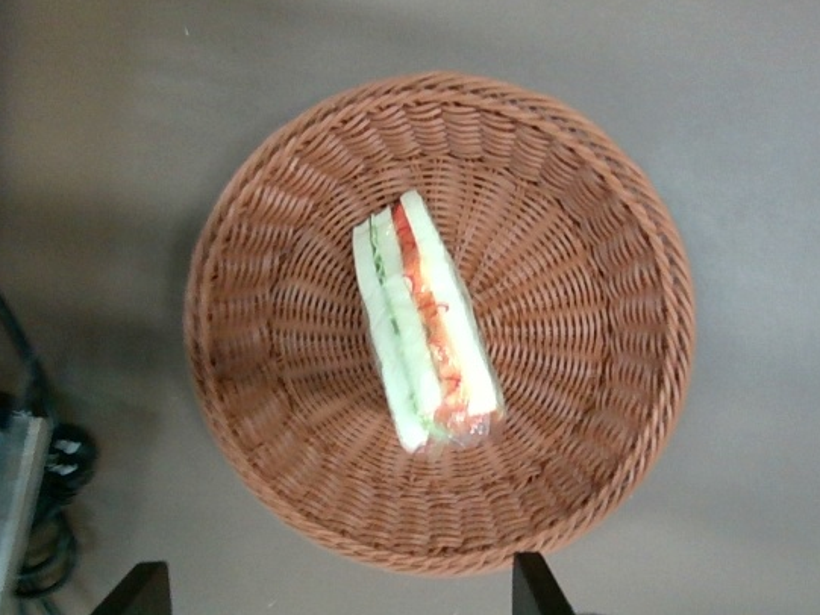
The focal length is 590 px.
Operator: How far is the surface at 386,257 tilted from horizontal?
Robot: About 48°
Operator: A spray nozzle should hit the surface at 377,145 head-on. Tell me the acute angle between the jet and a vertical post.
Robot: About 62°
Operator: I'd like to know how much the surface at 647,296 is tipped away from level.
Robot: About 67°
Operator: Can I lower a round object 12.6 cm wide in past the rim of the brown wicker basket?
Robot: Yes
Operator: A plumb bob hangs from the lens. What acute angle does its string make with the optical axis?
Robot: About 9°
